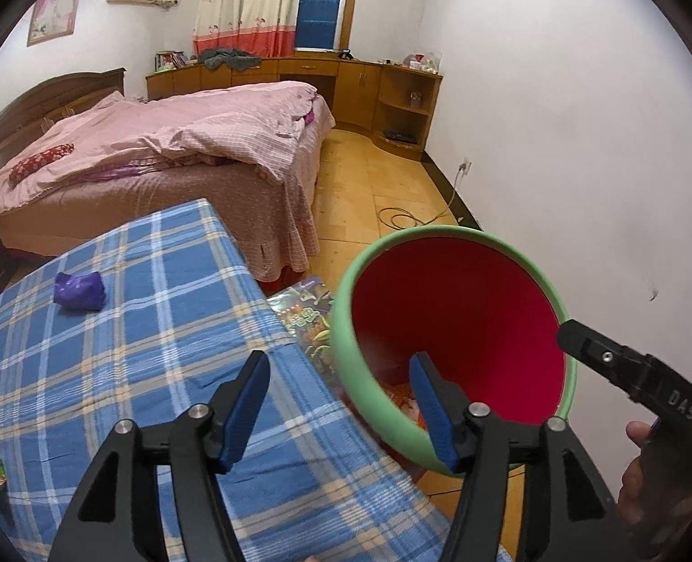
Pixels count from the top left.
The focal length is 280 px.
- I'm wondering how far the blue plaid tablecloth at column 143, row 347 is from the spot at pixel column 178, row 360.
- About 3.7 cm.
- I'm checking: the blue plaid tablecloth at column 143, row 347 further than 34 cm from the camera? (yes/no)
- no
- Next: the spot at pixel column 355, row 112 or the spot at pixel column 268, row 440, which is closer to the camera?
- It looks like the spot at pixel column 268, row 440 is nearer.
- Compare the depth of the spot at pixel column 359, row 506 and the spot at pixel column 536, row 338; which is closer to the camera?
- The spot at pixel column 359, row 506 is closer.
